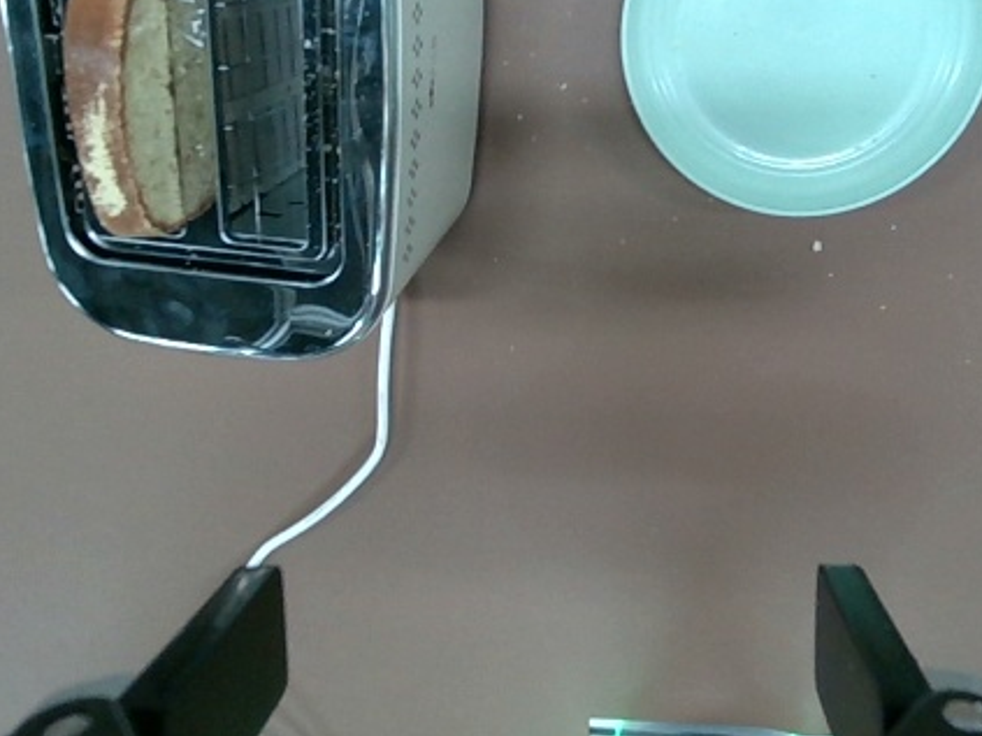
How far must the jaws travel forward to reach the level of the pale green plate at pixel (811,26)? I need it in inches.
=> Something like 13.6 inches.
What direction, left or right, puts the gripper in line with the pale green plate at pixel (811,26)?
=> Right, as far as I can tell.
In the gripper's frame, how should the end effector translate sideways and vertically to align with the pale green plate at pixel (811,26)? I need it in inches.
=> Shift 4.7 inches to the right and 6.0 inches up.
